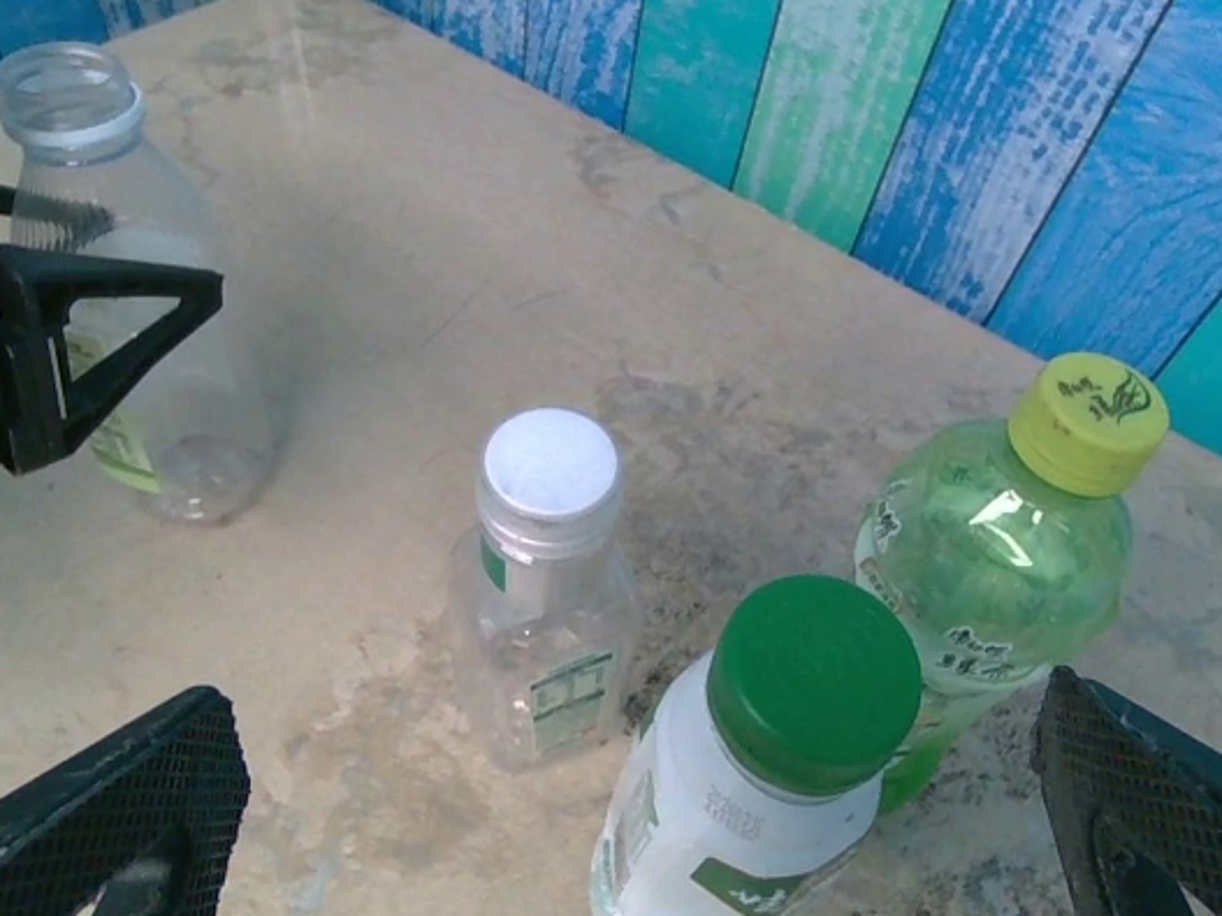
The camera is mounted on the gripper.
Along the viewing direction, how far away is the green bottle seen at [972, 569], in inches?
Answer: Maybe 8.8 inches.
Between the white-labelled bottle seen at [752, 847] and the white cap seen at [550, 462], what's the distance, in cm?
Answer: The distance is about 10.7 centimetres.
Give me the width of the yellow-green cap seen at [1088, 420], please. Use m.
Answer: Around 0.028 metres, I'd say.
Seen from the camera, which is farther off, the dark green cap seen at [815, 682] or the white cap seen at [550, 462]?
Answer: the white cap
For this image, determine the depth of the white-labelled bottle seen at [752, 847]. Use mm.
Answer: That's 192 millimetres.
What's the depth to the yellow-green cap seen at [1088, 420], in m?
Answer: It's 0.198 metres away.
